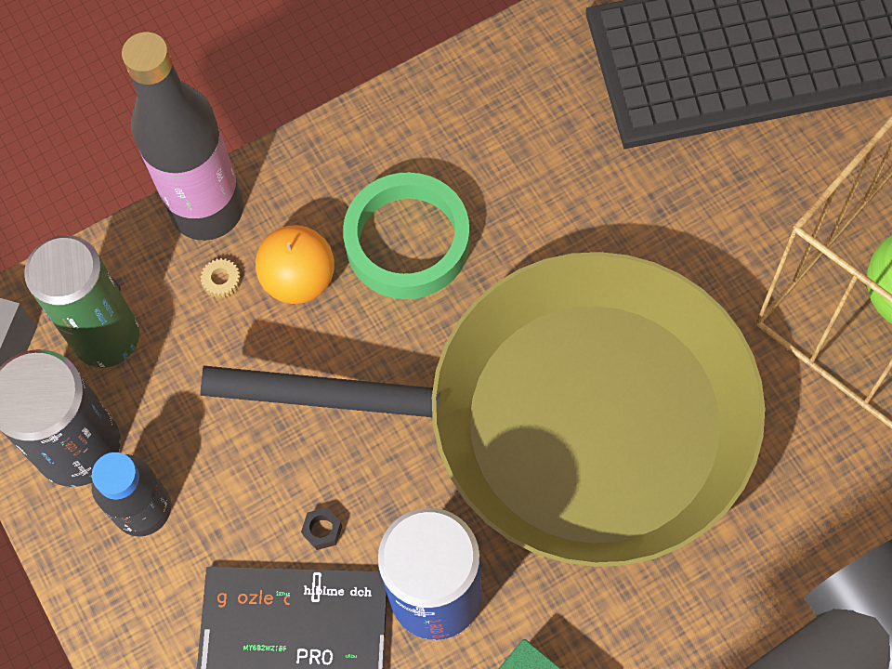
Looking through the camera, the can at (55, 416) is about 105.5 cm away.
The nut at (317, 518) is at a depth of 114.0 cm.
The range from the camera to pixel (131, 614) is 112.7 cm.
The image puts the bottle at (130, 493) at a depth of 108.0 cm.
